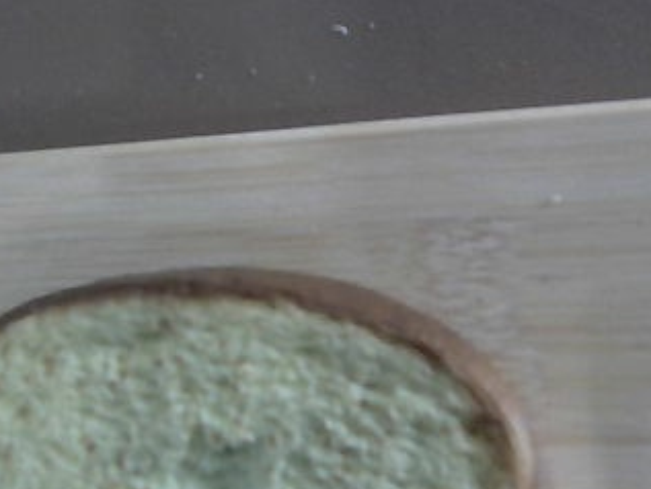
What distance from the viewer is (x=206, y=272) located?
16.5 centimetres

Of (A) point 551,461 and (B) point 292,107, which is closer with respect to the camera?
(A) point 551,461

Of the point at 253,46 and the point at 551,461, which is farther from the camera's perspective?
the point at 253,46

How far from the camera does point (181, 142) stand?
0.179m

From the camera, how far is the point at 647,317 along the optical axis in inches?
6.11

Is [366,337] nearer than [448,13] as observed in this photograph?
Yes

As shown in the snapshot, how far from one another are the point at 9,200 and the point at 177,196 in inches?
1.37

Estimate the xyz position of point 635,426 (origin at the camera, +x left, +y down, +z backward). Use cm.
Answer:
(-5.2, 3.0, -15.8)

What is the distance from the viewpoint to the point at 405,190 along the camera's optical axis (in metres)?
0.165

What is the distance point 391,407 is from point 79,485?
5.6 cm

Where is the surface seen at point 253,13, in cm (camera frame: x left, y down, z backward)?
(1.4, -4.5, -18.3)

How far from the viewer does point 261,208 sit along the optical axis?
17.3 cm

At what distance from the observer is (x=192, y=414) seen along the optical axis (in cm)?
16.0

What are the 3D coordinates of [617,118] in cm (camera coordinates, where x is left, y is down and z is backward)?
(-4.9, -2.1, -15.4)

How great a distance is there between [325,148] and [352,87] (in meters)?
0.017

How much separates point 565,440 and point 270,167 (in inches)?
2.77

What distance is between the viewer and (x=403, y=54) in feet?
0.573

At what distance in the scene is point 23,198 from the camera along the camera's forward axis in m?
0.187

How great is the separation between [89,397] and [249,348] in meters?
0.030

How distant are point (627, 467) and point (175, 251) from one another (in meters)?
0.089

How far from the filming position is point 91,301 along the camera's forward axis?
164 mm
